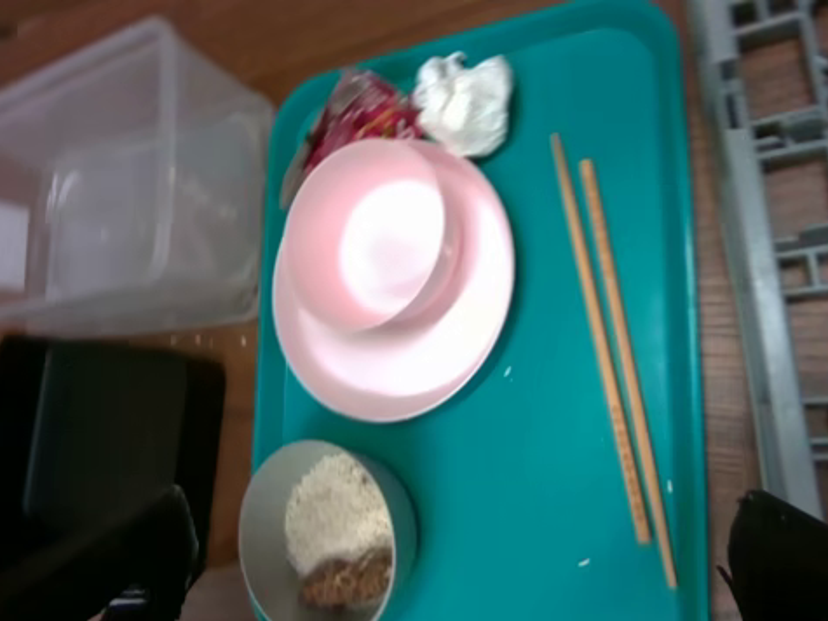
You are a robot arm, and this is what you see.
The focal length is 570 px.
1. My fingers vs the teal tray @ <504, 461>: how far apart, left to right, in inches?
right by 1.0
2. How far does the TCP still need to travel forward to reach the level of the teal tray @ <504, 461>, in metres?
0.203
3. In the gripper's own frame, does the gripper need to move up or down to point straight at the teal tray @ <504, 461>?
down
